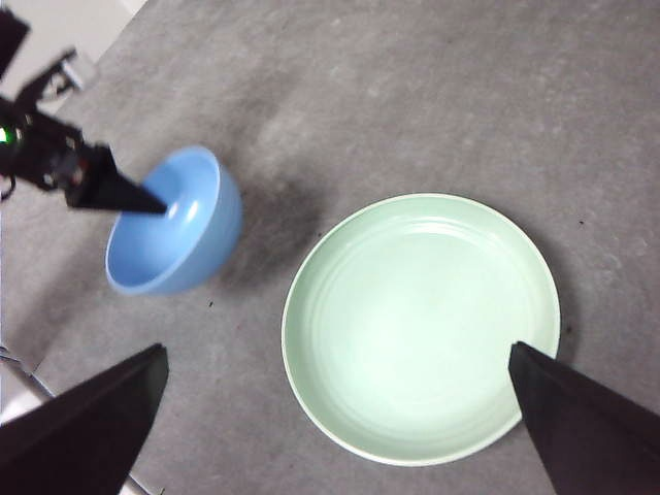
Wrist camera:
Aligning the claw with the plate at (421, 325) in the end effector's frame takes 6.1 centimeters right and 10.8 centimeters down.
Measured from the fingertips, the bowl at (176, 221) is 36.4 centimeters away.
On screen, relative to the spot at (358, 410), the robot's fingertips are higher.
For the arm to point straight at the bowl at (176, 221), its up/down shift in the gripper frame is 6.7 centimeters down.
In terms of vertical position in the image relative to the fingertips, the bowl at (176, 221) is further up.
